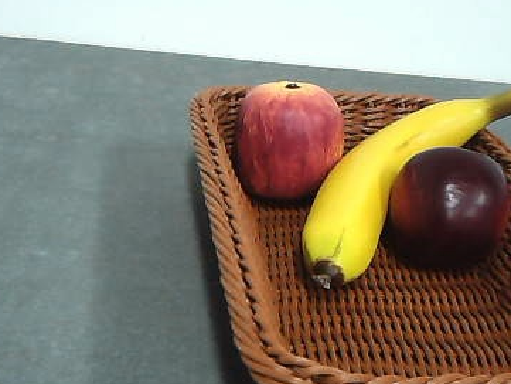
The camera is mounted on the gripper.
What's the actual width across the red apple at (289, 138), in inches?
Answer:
~2.6 inches
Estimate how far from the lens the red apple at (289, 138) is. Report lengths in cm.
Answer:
~37.9 centimeters
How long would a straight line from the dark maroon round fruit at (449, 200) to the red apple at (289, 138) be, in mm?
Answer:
~99 millimeters
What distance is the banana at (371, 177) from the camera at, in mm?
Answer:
~368 millimeters
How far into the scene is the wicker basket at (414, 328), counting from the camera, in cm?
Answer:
~32.6 centimeters
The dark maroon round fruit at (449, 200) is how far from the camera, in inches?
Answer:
~13.3 inches
